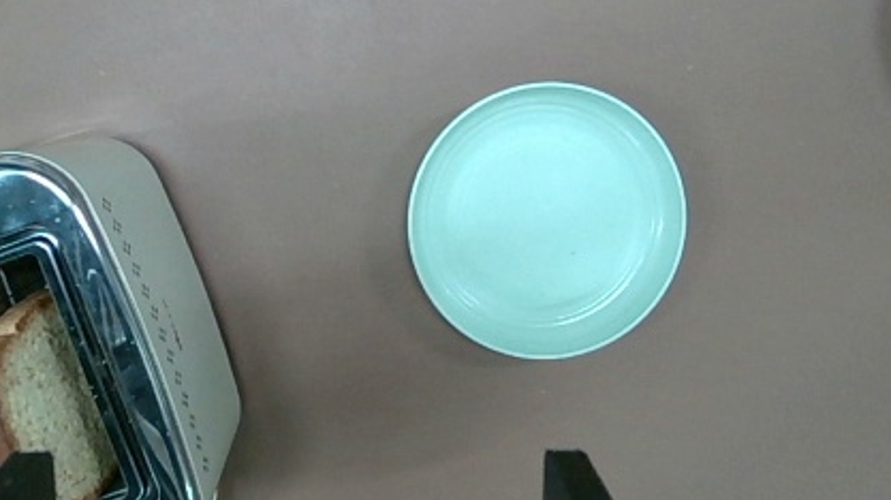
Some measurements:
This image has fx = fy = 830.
### how far do the fingers have to go forward to get to the bread slice near (28, 400)
[cm] Just the number.
23

### What's the straight-line gap from fingertip to the toaster (cm)? Just the number.
30

### In the photo, does the bread slice near (28, 400) appear to the left of the hand?
yes

